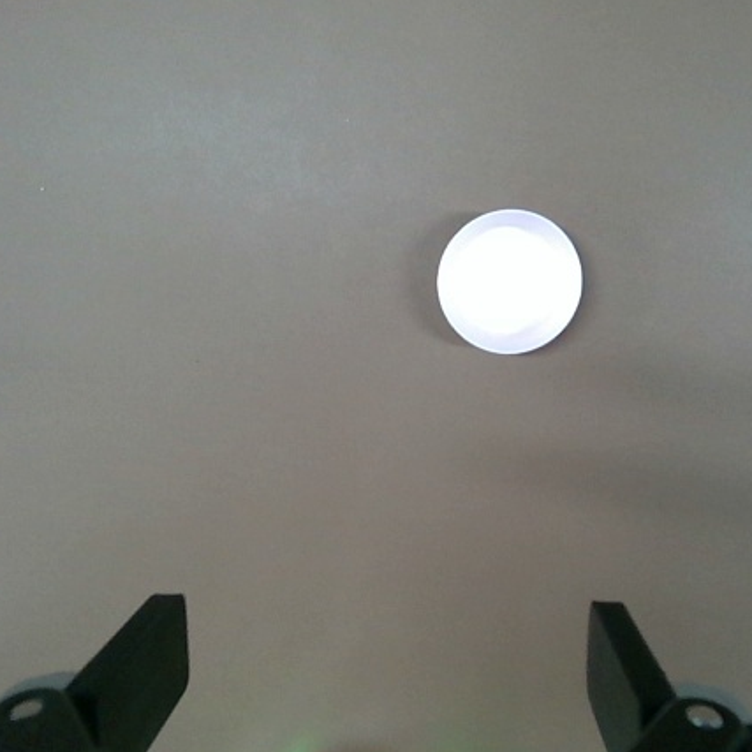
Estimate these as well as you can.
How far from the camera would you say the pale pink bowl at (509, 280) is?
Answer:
0.604 m.
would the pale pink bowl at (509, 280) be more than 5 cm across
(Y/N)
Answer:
Y.
